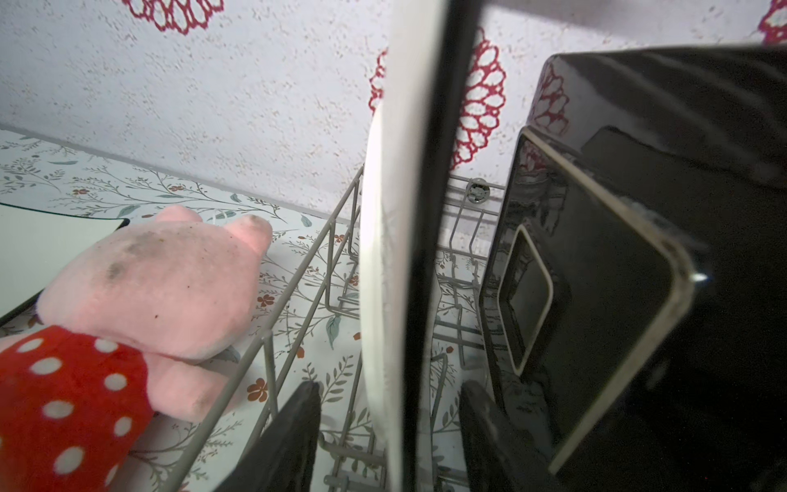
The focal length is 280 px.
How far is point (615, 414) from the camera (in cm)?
8.0
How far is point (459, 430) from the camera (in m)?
0.20
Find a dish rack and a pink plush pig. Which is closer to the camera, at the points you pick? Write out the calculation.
Dish rack: pixel (474, 197), depth ~ 37.6 cm
Pink plush pig: pixel (148, 303), depth ~ 15.0 cm
Depths: 15.0 < 37.6
Answer: pink plush pig
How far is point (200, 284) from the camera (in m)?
0.17
